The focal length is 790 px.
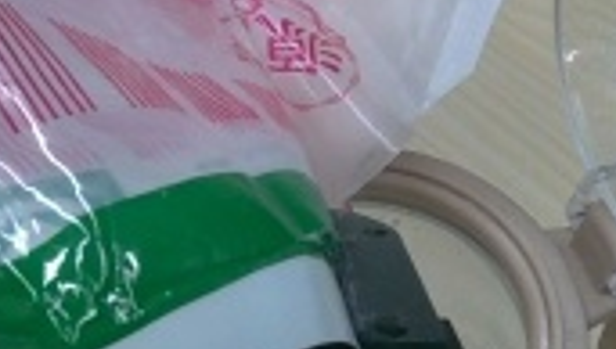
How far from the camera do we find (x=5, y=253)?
79mm

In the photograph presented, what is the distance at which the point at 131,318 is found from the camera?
3.07 inches

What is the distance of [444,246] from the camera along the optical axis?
0.152m

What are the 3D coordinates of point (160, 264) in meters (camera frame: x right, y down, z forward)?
(-0.015, 0.009, 0.080)

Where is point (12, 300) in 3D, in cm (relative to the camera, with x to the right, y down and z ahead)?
(-3.0, 1.3, 7.8)

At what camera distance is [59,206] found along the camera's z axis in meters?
0.081

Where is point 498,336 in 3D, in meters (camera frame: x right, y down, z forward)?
(0.035, 0.030, 0.146)

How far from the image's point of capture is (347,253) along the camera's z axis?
0.100 m

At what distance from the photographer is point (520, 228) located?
0.148 meters

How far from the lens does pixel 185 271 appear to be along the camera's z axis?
81 mm

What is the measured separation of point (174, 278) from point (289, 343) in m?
0.014

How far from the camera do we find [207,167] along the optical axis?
0.293 ft

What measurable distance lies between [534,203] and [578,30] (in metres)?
0.132

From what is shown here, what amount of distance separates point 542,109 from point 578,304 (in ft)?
0.528

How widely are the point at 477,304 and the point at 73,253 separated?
8.8 centimetres

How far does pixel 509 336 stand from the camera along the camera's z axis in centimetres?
14.3
